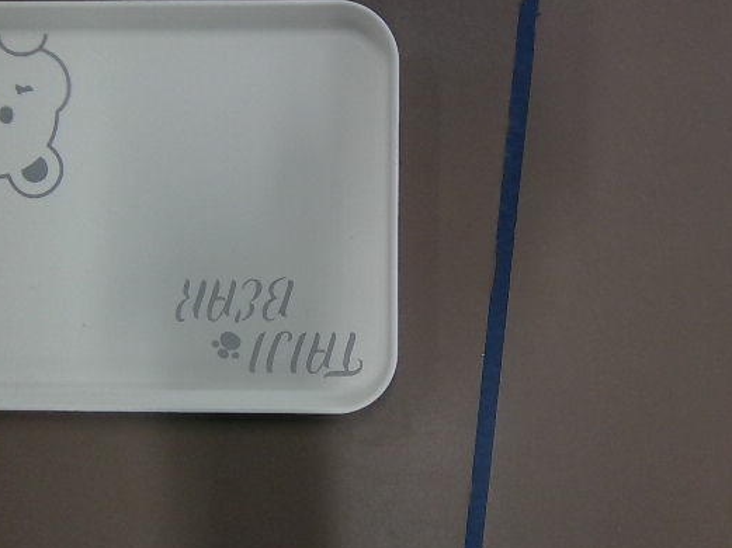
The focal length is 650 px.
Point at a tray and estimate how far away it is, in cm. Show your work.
Pixel: (169, 173)
Edge pixels: (167, 2), (167, 409)
Apparent span = 409 - 2 = 407 px
Real span ≈ 22.4 cm
Distance = focal length × real span / apparent span = 650 × 22.4 / 407 = 35.8 cm
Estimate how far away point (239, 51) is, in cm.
35.6
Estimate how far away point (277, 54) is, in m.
0.356
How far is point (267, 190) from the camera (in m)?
0.360
